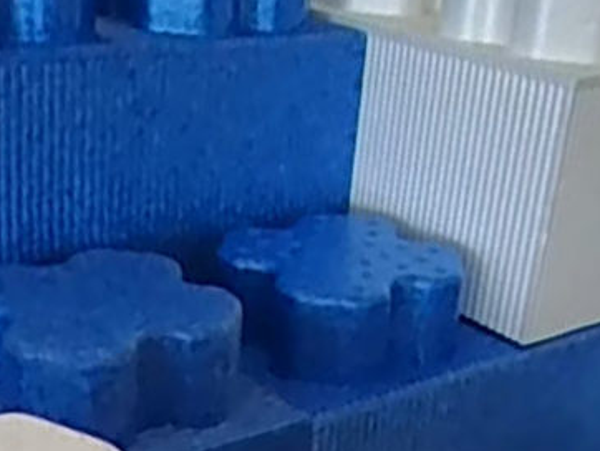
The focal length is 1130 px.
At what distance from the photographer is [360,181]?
71.2 centimetres

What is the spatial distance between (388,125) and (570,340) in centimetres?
16.7

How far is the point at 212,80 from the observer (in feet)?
2.048

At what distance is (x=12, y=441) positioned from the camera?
33.1cm

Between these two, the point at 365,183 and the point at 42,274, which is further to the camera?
the point at 365,183

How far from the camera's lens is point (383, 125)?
0.693 meters

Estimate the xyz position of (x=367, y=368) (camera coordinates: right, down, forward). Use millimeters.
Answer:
(34, 73, 572)

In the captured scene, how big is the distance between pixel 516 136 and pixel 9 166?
26.7 cm

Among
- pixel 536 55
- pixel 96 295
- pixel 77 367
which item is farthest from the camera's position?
pixel 536 55

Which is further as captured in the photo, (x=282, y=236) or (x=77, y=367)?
(x=282, y=236)

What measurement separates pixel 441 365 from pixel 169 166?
184mm

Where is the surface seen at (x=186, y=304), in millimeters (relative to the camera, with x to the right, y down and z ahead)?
(-53, 37, 521)

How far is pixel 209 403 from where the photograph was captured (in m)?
0.519

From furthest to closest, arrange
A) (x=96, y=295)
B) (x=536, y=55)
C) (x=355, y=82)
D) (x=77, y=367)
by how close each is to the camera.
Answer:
1. (x=355, y=82)
2. (x=536, y=55)
3. (x=96, y=295)
4. (x=77, y=367)

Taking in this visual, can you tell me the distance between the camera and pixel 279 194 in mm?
678

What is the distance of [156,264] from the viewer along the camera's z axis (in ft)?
1.878

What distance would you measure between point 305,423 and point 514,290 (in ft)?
0.529

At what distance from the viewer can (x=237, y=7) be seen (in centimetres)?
64.4

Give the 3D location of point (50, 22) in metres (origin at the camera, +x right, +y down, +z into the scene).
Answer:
(-0.126, -0.103, 0.573)

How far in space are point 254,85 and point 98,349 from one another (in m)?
0.224

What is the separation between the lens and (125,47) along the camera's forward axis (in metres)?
0.583

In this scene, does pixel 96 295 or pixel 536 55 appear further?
pixel 536 55

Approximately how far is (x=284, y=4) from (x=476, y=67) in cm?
11.7
